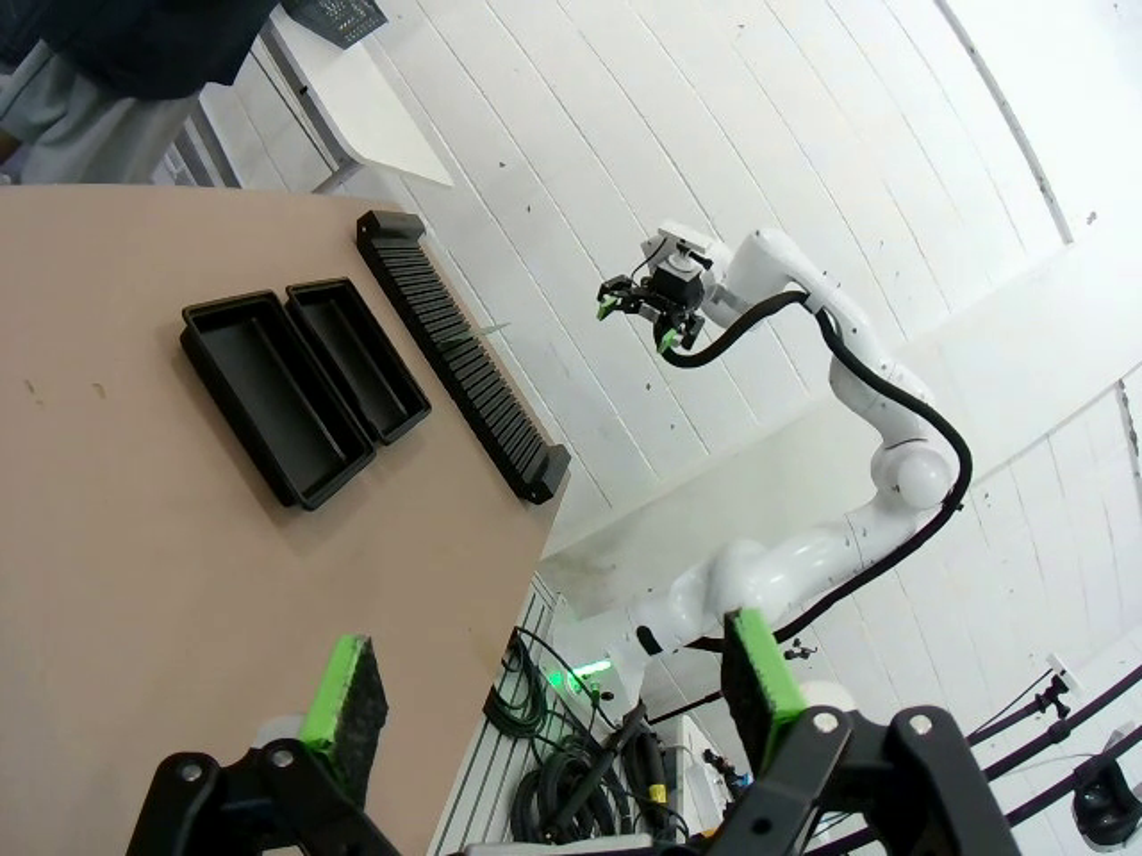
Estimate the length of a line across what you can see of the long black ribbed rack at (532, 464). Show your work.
Actual span ≈ 46.9 cm
Edge pixels: (374, 212), (553, 494)
Span in pixels = √((553 - 374)² + (494 - 212)²) = 334 px
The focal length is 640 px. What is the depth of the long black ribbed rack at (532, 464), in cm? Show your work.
Depth = focal length × actual span / span in pixels = 640 × 46.9 / 334 = 89.9 cm
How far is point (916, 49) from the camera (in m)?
1.582
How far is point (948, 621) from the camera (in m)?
2.006
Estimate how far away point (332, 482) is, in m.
0.512
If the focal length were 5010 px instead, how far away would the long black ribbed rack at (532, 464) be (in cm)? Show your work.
Depth = focal length × actual span / span in pixels = 5010 × 46.9 / 334 = 703.5 cm
